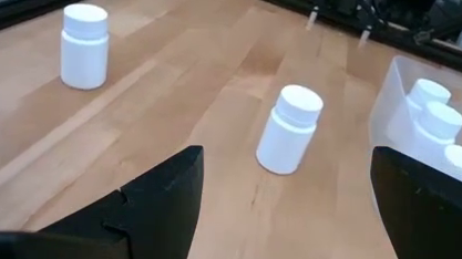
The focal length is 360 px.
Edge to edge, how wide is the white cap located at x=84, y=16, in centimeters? 3.6 centimeters
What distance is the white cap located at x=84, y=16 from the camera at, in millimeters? 312 millimeters
